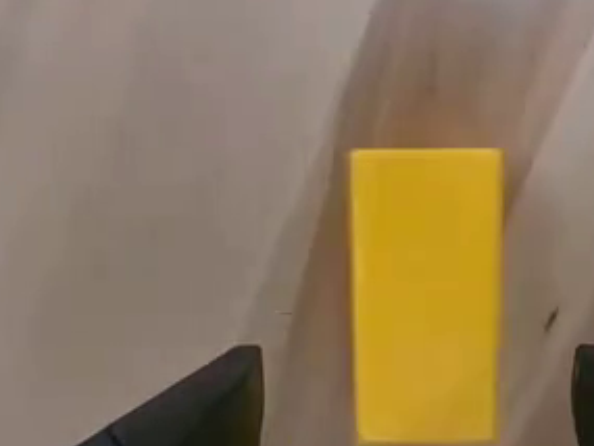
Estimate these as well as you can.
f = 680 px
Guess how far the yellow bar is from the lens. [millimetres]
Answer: From the viewpoint of this photo, the yellow bar is 130 mm away.
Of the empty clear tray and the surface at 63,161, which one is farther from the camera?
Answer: No empty clear tray in view, so I can't say.
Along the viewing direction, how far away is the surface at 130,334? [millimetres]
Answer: The surface at 130,334 lies at roughly 155 mm from the camera.
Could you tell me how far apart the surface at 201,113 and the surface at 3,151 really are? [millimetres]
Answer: The direct distance between the surface at 201,113 and the surface at 3,151 works out to 43 mm.
